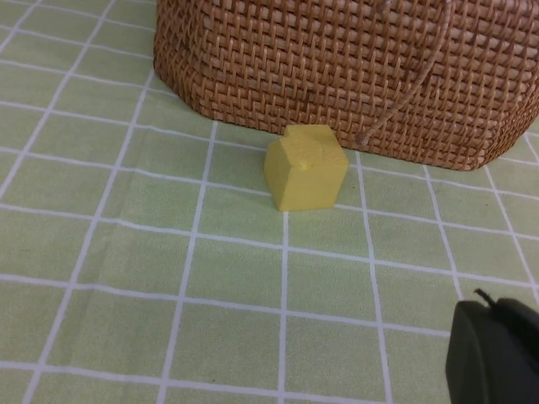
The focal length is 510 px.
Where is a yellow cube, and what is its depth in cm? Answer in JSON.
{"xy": [305, 160], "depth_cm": 25.6}
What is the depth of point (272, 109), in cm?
30.8
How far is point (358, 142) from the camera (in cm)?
32.0
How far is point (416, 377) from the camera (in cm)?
22.5
